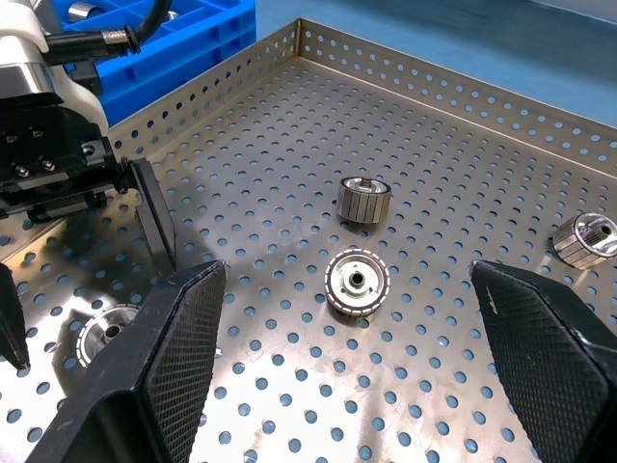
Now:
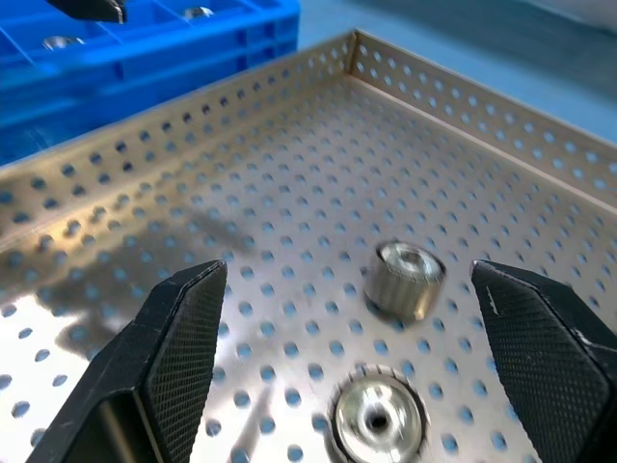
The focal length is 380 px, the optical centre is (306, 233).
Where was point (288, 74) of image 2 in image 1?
[252, 61]
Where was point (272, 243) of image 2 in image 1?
[263, 191]
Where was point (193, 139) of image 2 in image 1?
[185, 123]
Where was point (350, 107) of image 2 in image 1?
[305, 83]
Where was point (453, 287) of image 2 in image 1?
[399, 204]
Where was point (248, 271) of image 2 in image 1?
[250, 212]
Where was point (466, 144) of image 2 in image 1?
[399, 101]
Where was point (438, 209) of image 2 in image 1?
[383, 152]
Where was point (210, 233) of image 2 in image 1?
[215, 191]
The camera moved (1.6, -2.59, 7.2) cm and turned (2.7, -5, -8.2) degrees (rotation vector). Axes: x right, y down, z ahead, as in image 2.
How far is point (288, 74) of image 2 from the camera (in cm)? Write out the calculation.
Same point in image 1: (252, 61)
Lens distortion: small
Without the rotation = (252, 61) rotated by (-2.7, 5, 8.2) degrees = (309, 80)
Disparity in x = 309 - 288 = 21 px
Pixels from centre = 309 - 306 = 3 px
Depth = (focal length * move right - pixels from centre * move ahead) / disparity = (380 * 1.6 - 3 * 7.2) / 21 = (608 - 21.6) / 21 = 586.4 / 21 = 27.9 cm
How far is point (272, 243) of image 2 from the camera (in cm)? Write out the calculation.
Same point in image 1: (263, 191)
Lens distortion: small
Without the rotation = (263, 191) rotated by (-2.7, 5, 8.2) degrees = (301, 206)
Disparity in y = 206 - 243 = -37 px
Pixels from centre = 206 - 233 = -27 px
Depth = (focal length * move down - pixels from centre * move ahead) / disparity = (380 * (-2.59) - (-27) * 7.2) / (-37) = (-984.2 - (-194.4)) / (-37) = -789.8 / (-37) = 21.3 cm
